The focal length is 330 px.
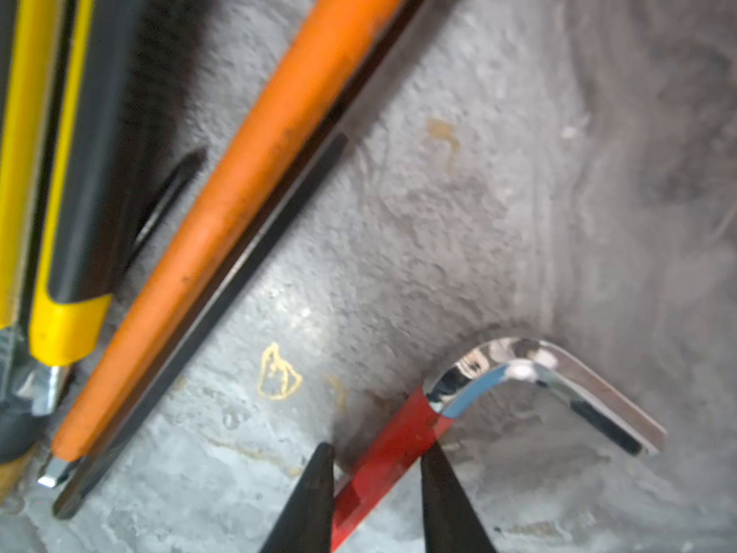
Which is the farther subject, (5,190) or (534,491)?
(534,491)

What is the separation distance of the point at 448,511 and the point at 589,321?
0.176 feet

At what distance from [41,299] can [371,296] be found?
7.6 centimetres

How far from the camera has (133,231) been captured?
8.3cm

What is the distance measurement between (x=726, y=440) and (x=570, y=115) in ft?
0.288

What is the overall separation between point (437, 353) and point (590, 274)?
0.136 ft

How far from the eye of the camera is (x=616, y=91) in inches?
2.66

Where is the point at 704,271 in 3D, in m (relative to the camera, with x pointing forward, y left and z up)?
(0.074, -0.077, 0.001)

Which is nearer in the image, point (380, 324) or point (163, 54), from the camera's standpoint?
point (163, 54)

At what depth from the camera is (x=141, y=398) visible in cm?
9.6

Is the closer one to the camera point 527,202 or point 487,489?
point 527,202

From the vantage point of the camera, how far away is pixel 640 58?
2.58 inches

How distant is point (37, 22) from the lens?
65 millimetres

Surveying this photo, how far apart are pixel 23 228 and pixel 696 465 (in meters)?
0.177

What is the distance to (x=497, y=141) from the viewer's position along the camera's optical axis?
0.241ft

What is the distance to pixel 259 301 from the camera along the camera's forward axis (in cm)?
9.2

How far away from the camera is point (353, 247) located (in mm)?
84

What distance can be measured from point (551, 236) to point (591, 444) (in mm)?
56

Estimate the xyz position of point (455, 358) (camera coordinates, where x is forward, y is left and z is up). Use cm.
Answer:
(8.6, -2.3, -2.0)

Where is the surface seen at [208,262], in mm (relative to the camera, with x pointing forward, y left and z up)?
(79, 38, 3)

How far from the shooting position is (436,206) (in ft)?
0.259
